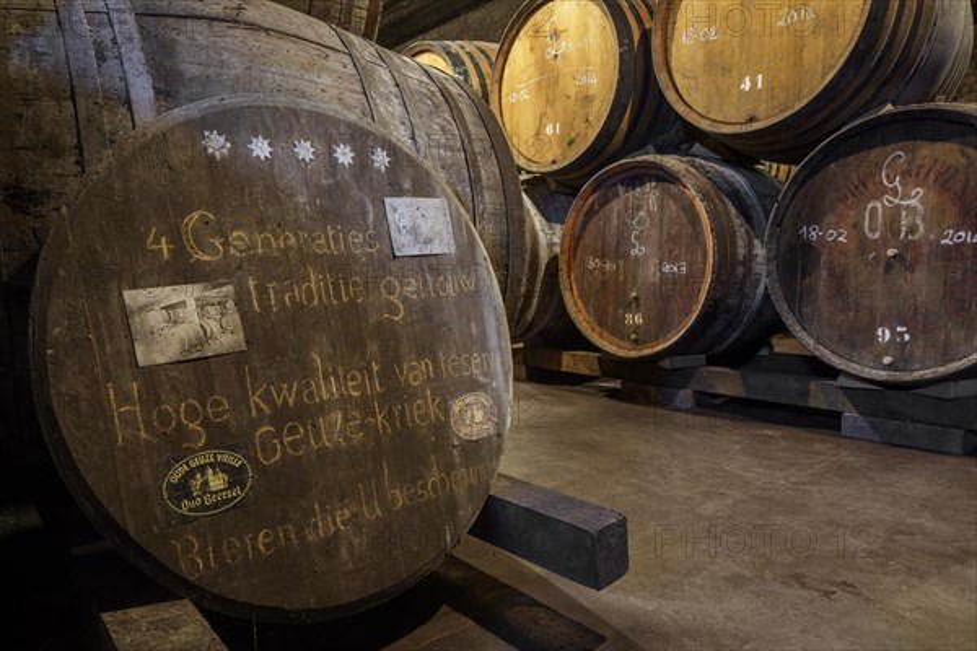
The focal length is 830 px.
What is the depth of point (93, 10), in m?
1.603
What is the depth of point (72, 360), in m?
1.299
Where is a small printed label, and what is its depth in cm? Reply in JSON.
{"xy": [183, 323], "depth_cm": 139.3}
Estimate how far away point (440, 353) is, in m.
1.665
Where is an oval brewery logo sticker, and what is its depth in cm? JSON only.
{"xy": [207, 482], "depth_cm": 137.3}
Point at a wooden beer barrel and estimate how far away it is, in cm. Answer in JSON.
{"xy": [295, 376], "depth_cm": 148.4}
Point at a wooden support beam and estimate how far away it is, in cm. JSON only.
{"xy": [556, 531], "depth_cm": 156.4}
